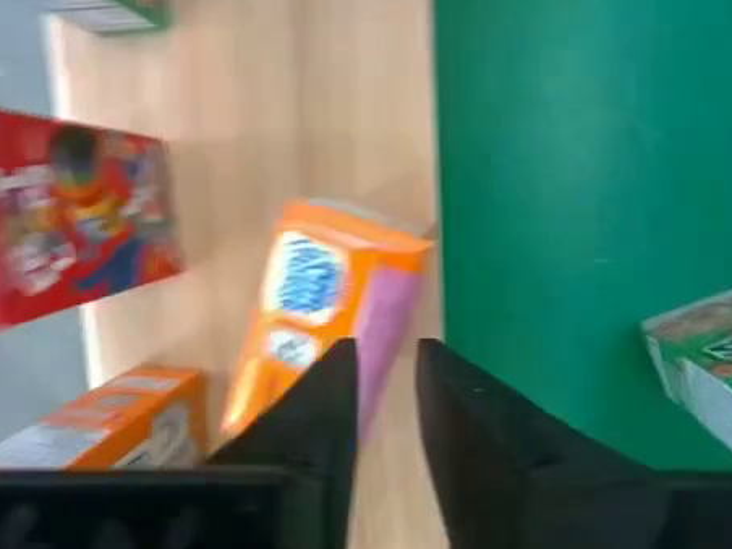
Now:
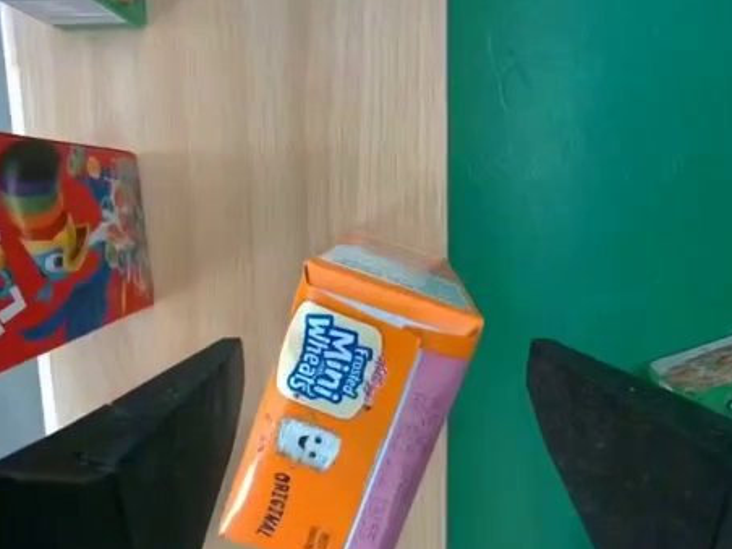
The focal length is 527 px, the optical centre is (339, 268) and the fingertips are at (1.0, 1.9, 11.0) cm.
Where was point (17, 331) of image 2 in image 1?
[70, 279]
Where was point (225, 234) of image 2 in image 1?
[242, 212]
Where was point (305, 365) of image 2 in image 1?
[285, 284]
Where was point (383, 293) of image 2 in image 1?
[348, 222]
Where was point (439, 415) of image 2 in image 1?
[398, 319]
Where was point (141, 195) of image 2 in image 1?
[169, 177]
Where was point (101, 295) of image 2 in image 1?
[135, 259]
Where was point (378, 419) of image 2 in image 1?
[346, 321]
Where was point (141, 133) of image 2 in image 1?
[168, 123]
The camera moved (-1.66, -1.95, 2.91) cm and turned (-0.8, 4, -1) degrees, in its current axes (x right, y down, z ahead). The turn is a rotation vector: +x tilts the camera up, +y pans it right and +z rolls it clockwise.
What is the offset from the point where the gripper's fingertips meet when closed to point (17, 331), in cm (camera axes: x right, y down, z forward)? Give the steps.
In image 1: (70, 279)
Lens distortion: small
Without the rotation = (70, 279) rotated by (0.8, -4, 1) degrees = (22, 267)
Shift in y = 267 - 331 = -64 px
Pixels from centre = 267 - 268 = -1 px
Depth = (focal length × move down - pixels from centre × move ahead) / shift = (527 × (-1.95) - (-1) × 2.91) / (-64) = (-1027.65 - (-2.91)) / (-64) = -1024.74 / (-64) = 16.0 cm
Right of the camera ≈ -9.9 cm
Down from the camera ≈ 1.9 cm
From the fingertips = (right, down, depth) - fingertips = (-9.9, 1.9, 16.0) - (1.0, 1.9, 11.0) = (-10.9, 0.0, 5.0) cm
Between the fingers? no
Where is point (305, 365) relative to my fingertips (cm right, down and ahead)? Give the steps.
In image 1: (285, 284)
Lens distortion: small
Without the rotation = (285, 284) rotated by (0.8, -4, 1) degrees = (247, 275)
Shift in y = 275 - 365 = -90 px
Pixels from centre = 275 - 268 = 7 px
Depth = (focal length × move down - pixels from centre × move ahead) / shift = (527 × (-1.95) - 7 × 2.91) / (-90) = (-1027.65 - 20.37) / (-90) = -1048.02 / (-90) = 11.6 cm
Right of the camera = (x - centre x) × depth / focal length = (305 - 339) × 11.6 / 527 = -0.7 cm
Down from the camera = (y - centre y) × depth / focal length = (365 - 268) × 11.6 / 527 = 2.1 cm
From the fingertips = (right, down, depth) - fingertips = (-0.7, 2.1, 11.6) - (1.0, 1.9, 11.0) = (-1.7, 0.2, 0.6) cm
Between the fingers? maybe
